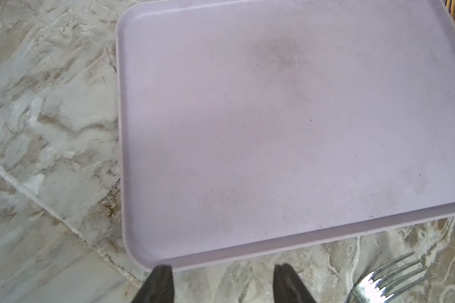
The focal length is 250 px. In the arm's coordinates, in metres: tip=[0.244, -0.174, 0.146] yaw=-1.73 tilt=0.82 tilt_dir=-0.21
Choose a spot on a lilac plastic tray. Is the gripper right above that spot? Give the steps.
Lilac plastic tray: at (311, 123)
Where the gripper would land: (219, 247)
Error right in the image ≈ 0.094 m
Error up in the image ≈ 0.109 m
Image right, in the arm's axes = (cos(yaw), sin(yaw)) = (cos(-1.73), sin(-1.73)) = (-0.159, -0.987)
Image up, in the arm's axes = (-sin(yaw), cos(yaw)) = (0.987, -0.159)
Move = error right * image right + error up * image up = 0.094 * (-0.159, -0.987) + 0.109 * (0.987, -0.159) = (0.093, -0.110) m
Goal = tip + move = (0.244, -0.174) + (0.093, -0.110) = (0.337, -0.284) m
Length of the move = sqrt(0.093^2 + (-0.110)^2) = 0.144 m
Lined up (within 0.02 m)? 0.144 >= 0.02, so no
